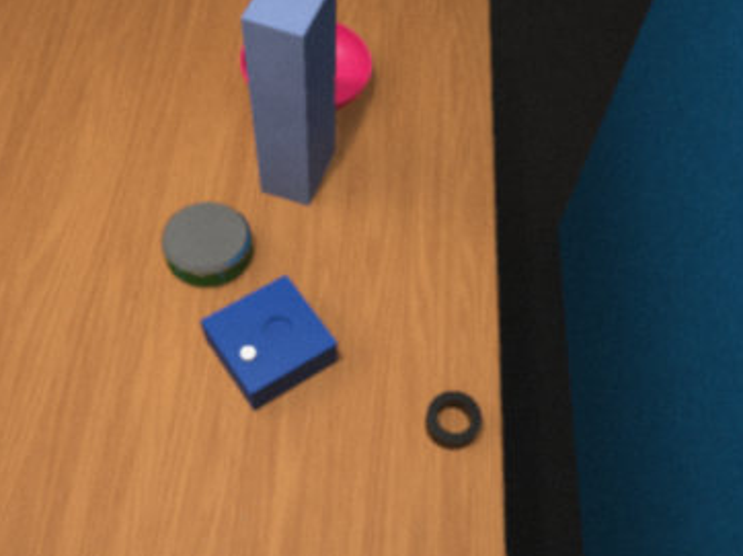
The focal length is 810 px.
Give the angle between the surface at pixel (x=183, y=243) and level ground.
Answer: 0°
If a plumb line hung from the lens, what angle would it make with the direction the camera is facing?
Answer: 32°
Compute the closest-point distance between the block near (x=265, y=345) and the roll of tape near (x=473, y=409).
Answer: 10 cm
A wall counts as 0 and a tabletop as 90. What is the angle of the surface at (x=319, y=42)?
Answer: 0°
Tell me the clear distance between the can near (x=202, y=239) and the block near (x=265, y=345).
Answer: 4 cm
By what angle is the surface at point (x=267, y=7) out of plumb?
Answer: 90°
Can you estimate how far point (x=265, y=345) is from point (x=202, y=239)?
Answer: 13 cm
